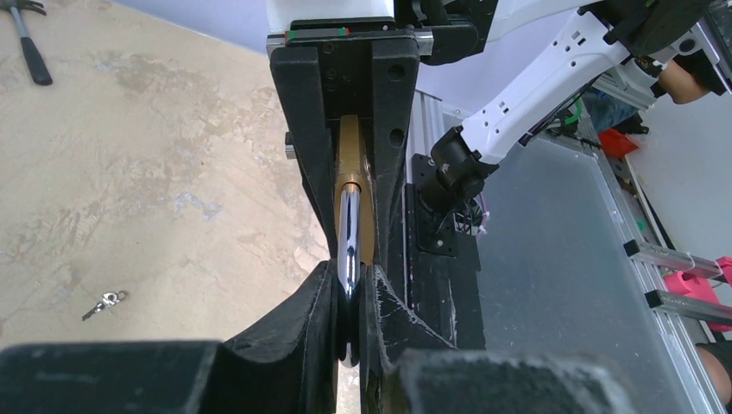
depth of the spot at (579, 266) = 691 mm
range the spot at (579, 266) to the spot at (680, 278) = 264 mm
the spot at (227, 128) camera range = 559 mm
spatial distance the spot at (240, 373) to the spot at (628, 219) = 1002 mm
